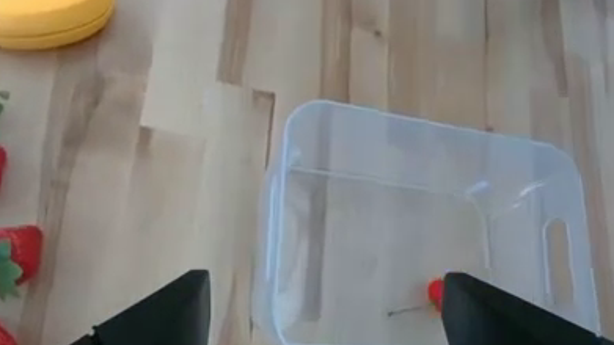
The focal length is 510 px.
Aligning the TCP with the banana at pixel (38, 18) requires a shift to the left.
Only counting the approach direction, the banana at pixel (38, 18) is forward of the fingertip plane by 8.7 in.
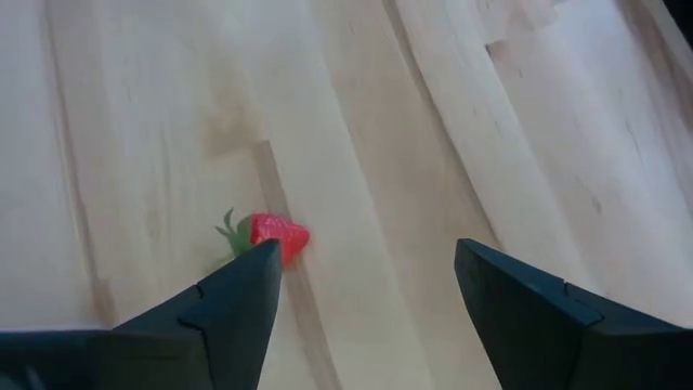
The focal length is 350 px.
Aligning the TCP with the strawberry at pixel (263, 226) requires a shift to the left.
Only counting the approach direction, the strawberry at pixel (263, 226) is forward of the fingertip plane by 2.1 in.
